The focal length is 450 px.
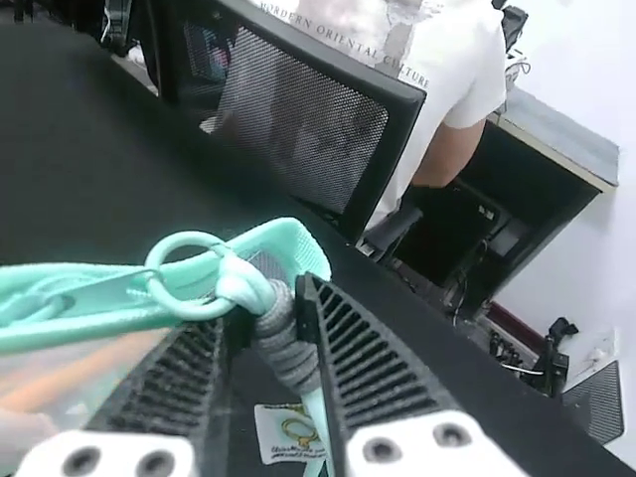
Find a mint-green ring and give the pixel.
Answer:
[187,281]

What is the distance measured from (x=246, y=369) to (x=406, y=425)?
28.5 cm

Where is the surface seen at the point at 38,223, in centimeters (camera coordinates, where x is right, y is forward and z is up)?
(-22.0, 36.5, 0.7)

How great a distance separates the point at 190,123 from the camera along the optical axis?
0.56 m

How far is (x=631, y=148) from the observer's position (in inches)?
46.62

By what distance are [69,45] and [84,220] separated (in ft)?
1.10

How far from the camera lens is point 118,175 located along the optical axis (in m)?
0.44

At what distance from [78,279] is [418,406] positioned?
8.6cm

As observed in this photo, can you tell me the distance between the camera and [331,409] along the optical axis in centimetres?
9.0

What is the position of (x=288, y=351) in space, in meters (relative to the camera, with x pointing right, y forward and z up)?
(-0.007, 0.131, -0.035)

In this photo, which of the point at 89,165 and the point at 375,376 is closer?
the point at 375,376

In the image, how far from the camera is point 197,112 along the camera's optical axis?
2.157 ft

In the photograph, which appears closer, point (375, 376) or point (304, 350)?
point (375, 376)

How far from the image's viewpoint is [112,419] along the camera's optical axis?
0.261ft

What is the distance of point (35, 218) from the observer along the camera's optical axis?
1.208 feet

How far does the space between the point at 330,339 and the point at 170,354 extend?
3.6cm

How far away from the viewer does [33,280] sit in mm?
110

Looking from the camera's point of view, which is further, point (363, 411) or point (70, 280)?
point (70, 280)
